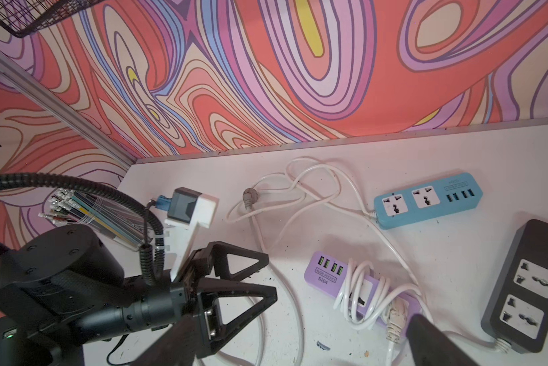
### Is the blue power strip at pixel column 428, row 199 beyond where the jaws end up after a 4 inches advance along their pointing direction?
Yes.

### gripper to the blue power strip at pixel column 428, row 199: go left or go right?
right

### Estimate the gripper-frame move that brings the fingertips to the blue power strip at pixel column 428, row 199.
Right 8.4 inches, down 3.1 inches, forward 10.9 inches.

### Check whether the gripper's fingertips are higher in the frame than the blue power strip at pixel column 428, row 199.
No.

